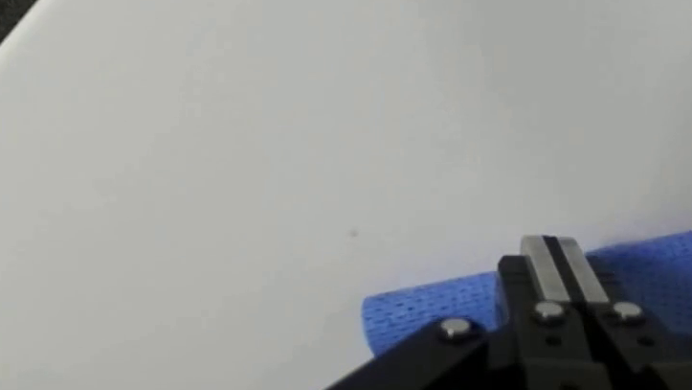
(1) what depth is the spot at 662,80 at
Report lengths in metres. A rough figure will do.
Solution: 0.18
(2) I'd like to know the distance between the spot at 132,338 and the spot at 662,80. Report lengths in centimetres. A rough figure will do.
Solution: 20
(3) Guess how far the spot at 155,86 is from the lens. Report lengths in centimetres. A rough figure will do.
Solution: 21
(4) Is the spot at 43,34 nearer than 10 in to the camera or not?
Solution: yep
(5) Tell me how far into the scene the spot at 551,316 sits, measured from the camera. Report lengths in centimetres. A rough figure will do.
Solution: 12
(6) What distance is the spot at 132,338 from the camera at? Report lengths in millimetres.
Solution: 264
